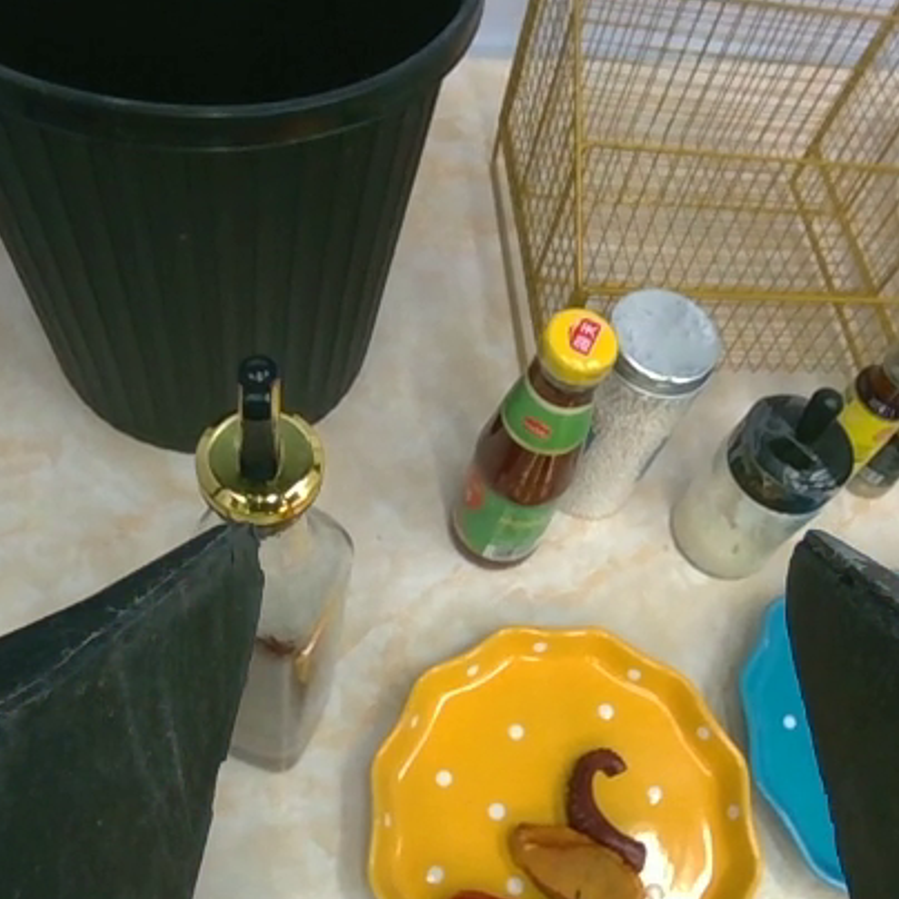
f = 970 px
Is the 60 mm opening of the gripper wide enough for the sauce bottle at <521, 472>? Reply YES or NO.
YES

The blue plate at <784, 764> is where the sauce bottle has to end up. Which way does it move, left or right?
right

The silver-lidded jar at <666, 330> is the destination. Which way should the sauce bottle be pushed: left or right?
right

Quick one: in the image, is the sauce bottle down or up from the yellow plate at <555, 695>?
up

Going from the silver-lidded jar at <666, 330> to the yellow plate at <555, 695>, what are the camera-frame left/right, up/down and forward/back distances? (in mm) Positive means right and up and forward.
(-53, -189, +40)

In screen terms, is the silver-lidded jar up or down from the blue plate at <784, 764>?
up

